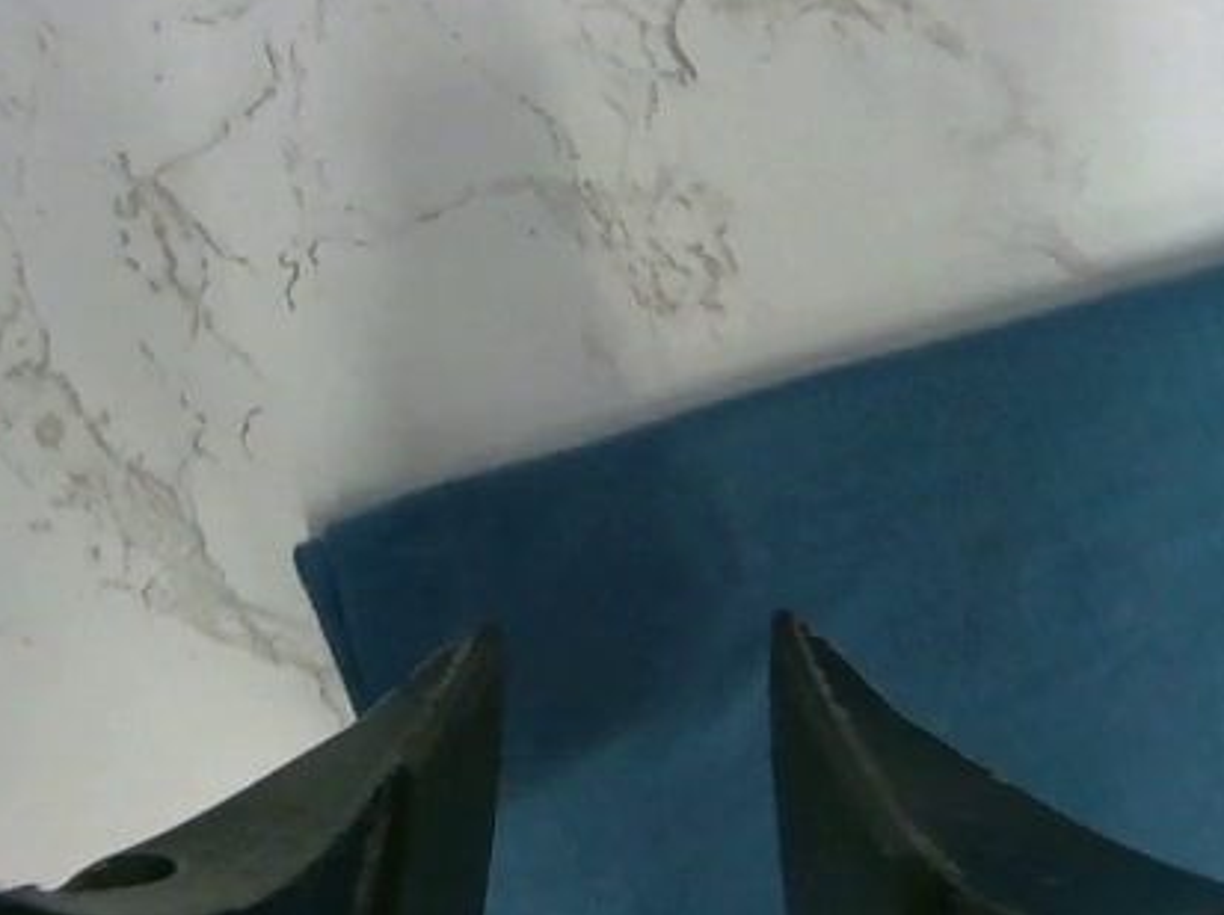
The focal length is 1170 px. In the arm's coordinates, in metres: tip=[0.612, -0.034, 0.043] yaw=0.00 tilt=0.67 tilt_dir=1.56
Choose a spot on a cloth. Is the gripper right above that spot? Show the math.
Cloth: pixel (1210, 552)
Where the gripper would land: (632, 604)
Error right in the picture ≈ 0.083 m
Error up in the picture ≈ 0.007 m
Picture right, in the arm's axes = (cos(yaw), sin(yaw)) = (cos(0.00), sin(0.00)) = (1.000, 0.000)
Picture up, in the arm's axes = (-sin(yaw), cos(yaw)) = (0.000, 1.000)
Move = error right × picture right + error up × picture up = 0.083 × (1.000, 0.000) + 0.007 × (0.000, 1.000) = (0.083, 0.007) m
Target = tip + move = (0.612, -0.034) + (0.083, 0.007) = (0.695, -0.027) m
Length of the move = √(0.083² + 0.007²) = 0.083 m
Lined up (within 0.02 m)? 0.083 ≥ 0.02, so no
